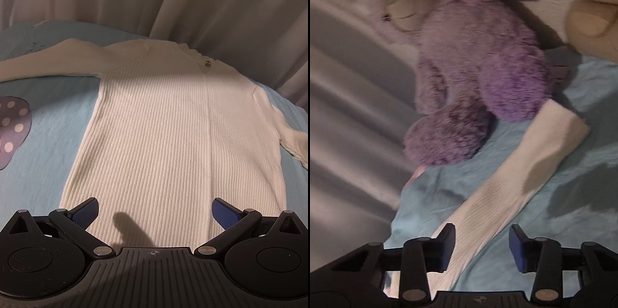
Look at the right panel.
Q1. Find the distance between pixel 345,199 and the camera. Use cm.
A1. 51.2 centimetres.

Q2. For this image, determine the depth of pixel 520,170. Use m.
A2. 0.255 metres.

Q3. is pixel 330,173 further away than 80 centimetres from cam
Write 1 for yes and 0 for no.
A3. 0

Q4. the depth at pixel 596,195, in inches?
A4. 6.5 inches.

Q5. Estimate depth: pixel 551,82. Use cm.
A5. 24.6 centimetres.

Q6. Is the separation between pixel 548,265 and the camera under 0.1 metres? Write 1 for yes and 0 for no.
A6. 1

